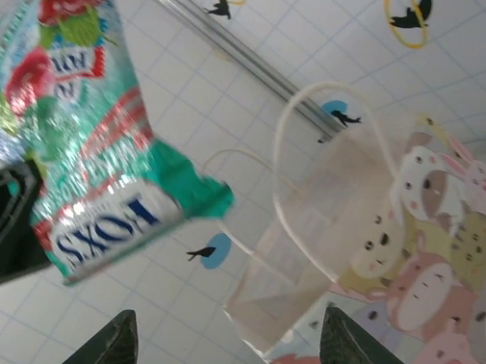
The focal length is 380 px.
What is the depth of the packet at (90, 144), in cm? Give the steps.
Physical span ~ 13.2 cm
Endpoints: (12, 10), (146, 241)
Span in pixels = sqrt((146 - 12)**2 + (241 - 10)**2) = 267 px
Depth = focal length * physical span / span in pixels = 380 * 13.2 / 267 = 18.8 cm
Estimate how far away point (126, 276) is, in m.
0.737
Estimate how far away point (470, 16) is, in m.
0.473
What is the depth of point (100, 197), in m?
0.180
